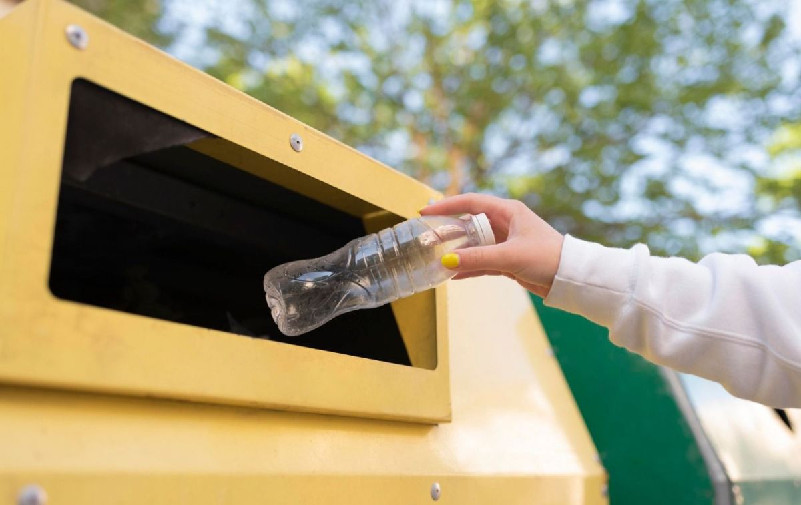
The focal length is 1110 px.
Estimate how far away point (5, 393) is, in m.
0.66
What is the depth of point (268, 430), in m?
0.78
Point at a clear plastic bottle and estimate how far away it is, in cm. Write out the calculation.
Pixel: (370, 269)
Endpoints: (271, 308), (488, 225)
Span in pixels = sqrt((488 - 271)^2 + (308 - 225)^2) = 232 px
Real span ≈ 20.0 cm
Distance = focal length * real span / span in pixels = 1110 * 20.0 / 232 = 95.7 cm
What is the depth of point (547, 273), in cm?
85.6
